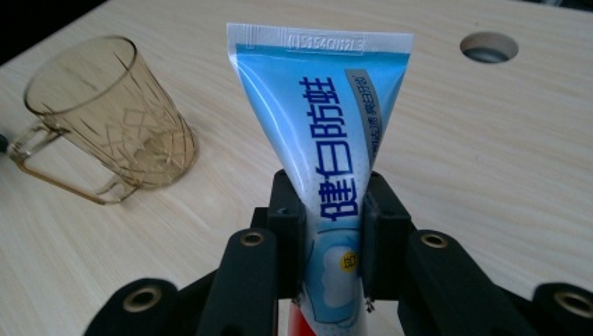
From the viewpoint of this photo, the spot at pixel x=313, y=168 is 8 cm away.
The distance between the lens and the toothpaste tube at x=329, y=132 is 9 cm.
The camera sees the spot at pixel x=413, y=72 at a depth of 28 cm.
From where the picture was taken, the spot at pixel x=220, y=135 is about 29 cm away.
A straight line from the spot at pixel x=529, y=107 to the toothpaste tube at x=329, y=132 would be 24 cm long.
